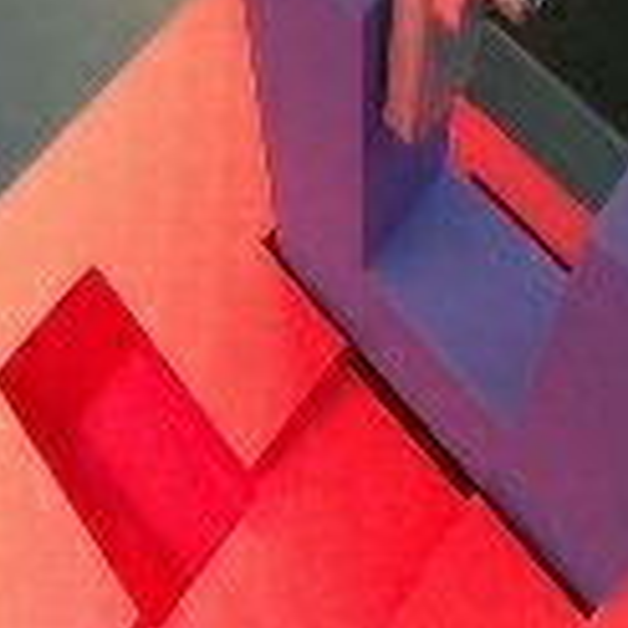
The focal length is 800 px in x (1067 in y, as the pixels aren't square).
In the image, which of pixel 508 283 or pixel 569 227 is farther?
pixel 569 227

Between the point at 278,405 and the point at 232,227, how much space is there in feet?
0.133

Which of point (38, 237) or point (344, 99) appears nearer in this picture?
point (344, 99)

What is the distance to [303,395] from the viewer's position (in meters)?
0.200

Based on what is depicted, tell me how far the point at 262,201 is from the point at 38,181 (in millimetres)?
65

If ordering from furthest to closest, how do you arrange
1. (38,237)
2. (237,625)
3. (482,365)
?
1. (38,237)
2. (237,625)
3. (482,365)

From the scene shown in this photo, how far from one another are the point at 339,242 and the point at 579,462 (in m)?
0.061

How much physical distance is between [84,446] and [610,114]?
195mm

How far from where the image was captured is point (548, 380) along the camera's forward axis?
0.144m

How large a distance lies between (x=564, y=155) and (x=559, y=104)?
0.64 inches

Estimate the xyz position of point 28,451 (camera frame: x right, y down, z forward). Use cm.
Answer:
(-7.1, 2.5, 20.0)

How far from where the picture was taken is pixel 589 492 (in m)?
0.155

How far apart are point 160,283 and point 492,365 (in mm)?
89

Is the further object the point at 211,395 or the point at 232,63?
the point at 232,63

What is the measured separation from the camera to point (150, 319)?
20.9 cm

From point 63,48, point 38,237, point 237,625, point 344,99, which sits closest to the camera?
point 344,99

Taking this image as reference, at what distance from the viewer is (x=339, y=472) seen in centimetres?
20.3

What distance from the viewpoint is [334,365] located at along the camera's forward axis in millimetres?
205

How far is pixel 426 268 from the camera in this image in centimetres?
18.0

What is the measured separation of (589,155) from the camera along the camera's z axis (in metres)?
0.276

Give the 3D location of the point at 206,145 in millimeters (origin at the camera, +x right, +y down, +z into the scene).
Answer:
(-31, -36, 225)

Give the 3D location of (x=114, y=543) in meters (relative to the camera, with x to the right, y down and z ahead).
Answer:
(-0.053, 0.045, 0.218)

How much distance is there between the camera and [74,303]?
0.713 ft
